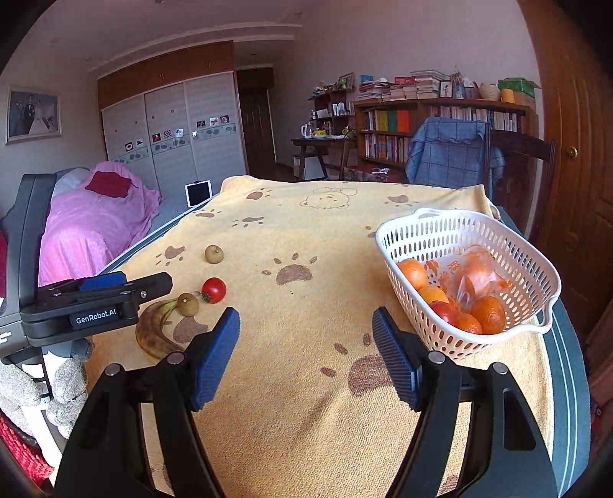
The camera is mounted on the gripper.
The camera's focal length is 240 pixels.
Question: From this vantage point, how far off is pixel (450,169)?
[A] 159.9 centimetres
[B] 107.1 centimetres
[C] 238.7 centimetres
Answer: [B] 107.1 centimetres

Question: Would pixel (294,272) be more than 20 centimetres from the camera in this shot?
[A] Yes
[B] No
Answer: [A] Yes

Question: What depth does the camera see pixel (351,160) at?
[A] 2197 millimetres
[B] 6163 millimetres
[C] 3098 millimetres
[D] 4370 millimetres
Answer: [A] 2197 millimetres

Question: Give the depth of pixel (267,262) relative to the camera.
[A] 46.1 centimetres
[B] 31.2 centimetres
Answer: [B] 31.2 centimetres

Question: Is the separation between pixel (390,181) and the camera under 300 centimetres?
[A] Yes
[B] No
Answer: [A] Yes

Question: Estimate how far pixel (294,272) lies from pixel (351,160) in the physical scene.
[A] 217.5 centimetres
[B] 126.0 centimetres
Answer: [A] 217.5 centimetres

